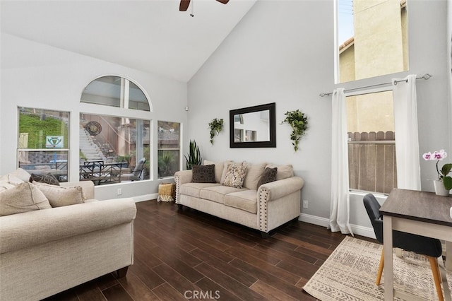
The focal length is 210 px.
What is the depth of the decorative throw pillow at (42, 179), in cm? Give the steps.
Edge pixels: (30, 177), (58, 181)
Physical size ~ 38.8 cm
Apparent size = sqrt((58 - 30)**2 + (181 - 177)**2) = 28 px
Depth = focal length * physical size / apparent size = 210 * 38.8 / 28 = 291.0 cm
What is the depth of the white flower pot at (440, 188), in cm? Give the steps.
Edge pixels: (434, 191), (449, 191)
Physical size ~ 14.3 cm
Apparent size = 449 - 434 = 15 px
Depth = focal length * physical size / apparent size = 210 * 14.3 / 15 = 200.2 cm
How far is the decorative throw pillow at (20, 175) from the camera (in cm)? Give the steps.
Edge pixels: (10, 172), (29, 180)
Physical size ~ 25.4 cm
Apparent size = sqrt((29 - 10)**2 + (180 - 172)**2) = 21 px
Depth = focal length * physical size / apparent size = 210 * 25.4 / 21 = 254.0 cm
